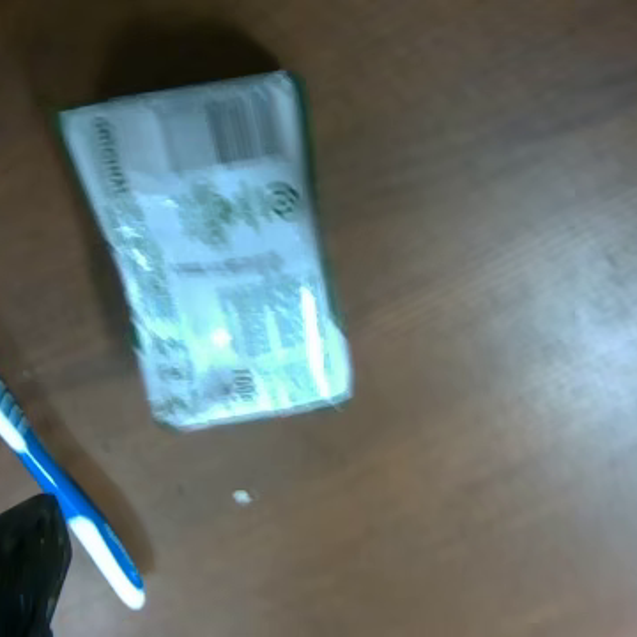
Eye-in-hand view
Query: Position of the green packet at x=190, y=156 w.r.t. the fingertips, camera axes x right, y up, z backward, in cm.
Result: (-3.4, 7.1, -3.4)
